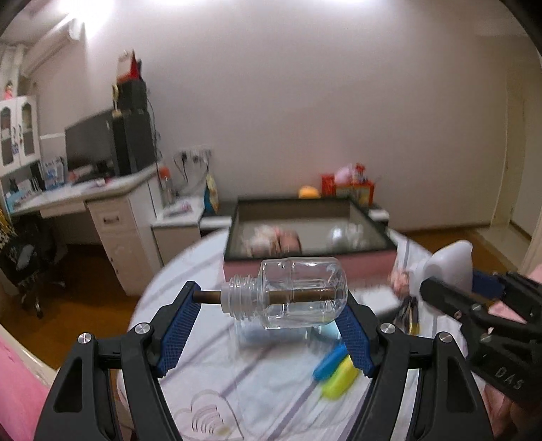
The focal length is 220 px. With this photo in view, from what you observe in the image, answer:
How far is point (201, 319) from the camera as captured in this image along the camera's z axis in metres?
0.258

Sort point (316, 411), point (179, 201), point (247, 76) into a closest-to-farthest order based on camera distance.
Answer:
point (316, 411) → point (247, 76) → point (179, 201)

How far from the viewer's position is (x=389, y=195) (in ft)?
5.259

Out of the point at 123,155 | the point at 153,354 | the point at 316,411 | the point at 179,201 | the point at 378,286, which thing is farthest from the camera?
the point at 179,201

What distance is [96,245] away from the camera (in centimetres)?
161.9

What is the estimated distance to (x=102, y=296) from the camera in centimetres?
112.1

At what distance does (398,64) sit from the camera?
114.0cm

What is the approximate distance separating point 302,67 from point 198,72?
26.51 inches

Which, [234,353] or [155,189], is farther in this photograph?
[155,189]

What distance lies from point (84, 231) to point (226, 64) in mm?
1936

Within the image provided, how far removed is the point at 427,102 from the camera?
1272 millimetres

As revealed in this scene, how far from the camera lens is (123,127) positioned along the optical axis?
0.910 m

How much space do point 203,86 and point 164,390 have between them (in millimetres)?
1482

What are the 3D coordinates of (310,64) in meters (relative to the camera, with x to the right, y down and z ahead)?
(0.270, -1.027, 1.153)

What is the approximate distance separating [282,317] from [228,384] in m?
0.159

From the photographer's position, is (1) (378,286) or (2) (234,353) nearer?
(2) (234,353)

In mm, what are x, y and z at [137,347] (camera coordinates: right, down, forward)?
(-47, 45, 57)

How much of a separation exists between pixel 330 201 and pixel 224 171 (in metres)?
1.053

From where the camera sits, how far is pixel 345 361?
0.184 meters

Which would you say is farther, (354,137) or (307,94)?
(354,137)

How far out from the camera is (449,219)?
5.840ft

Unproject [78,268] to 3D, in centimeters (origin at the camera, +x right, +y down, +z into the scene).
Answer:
(-172.9, 41.5, 135.9)

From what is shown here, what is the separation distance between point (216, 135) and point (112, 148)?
66.7cm
